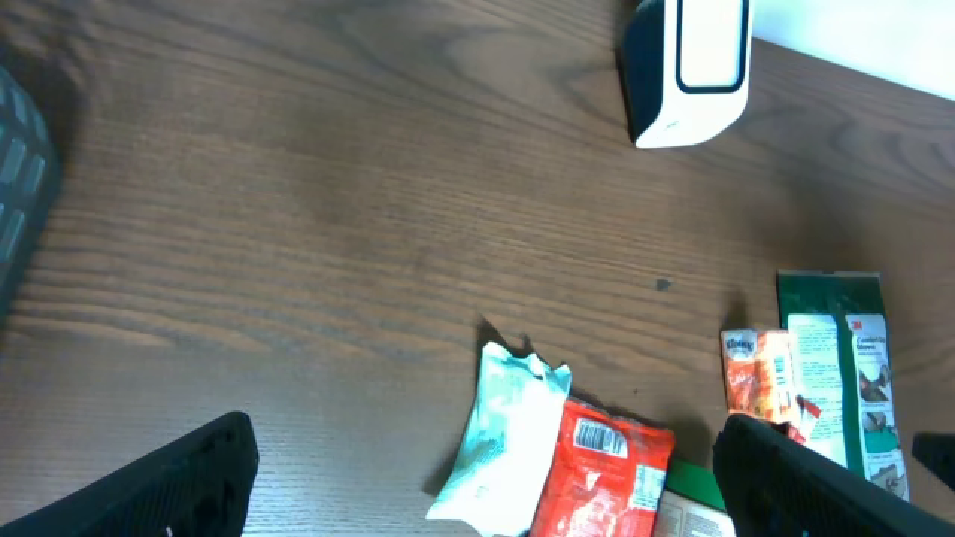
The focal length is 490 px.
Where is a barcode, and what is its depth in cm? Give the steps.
Location: (599, 437)
Opposite edges: (576, 431), (625, 444)
Span in the image = √((625 − 576)² + (444 − 431)²) = 51 px
True span ≈ 4.0 cm
Depth = focal length × true span ÷ span in the image = 490 × 4.0 ÷ 51 = 38.4 cm
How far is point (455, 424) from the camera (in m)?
0.36
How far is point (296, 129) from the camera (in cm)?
35.2
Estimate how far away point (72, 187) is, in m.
0.30
